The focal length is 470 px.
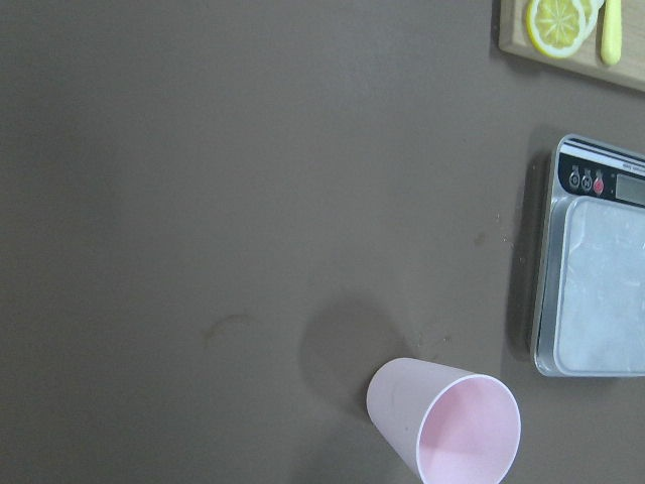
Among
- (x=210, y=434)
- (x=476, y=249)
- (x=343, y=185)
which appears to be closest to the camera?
(x=210, y=434)

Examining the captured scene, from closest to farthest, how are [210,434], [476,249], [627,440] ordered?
[210,434]
[476,249]
[627,440]

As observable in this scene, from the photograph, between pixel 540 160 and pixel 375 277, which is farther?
pixel 540 160

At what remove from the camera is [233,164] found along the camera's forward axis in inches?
11.94

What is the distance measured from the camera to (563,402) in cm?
42.5

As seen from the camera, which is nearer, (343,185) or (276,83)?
(276,83)

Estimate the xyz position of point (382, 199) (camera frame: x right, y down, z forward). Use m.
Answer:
(0.044, -0.034, 0.347)

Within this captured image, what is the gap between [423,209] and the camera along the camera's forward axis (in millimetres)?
361

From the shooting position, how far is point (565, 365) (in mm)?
371

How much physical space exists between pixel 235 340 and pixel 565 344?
258 mm

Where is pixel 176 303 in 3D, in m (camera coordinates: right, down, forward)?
(-0.091, 0.036, 0.292)

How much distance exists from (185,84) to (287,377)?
202 mm

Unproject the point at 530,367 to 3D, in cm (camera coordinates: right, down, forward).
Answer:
(18.1, 10.7, 40.8)

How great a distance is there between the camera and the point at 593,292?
37.9 centimetres

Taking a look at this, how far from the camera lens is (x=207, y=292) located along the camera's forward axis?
0.981ft

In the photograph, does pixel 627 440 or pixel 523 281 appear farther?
pixel 627 440

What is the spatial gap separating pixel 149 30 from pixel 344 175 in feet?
0.502

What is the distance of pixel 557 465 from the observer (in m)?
0.424

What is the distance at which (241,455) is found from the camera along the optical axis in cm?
31.0

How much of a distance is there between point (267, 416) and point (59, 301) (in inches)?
5.86

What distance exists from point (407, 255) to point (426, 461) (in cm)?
14.8

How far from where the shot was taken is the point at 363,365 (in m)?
0.344

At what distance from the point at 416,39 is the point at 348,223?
0.151m
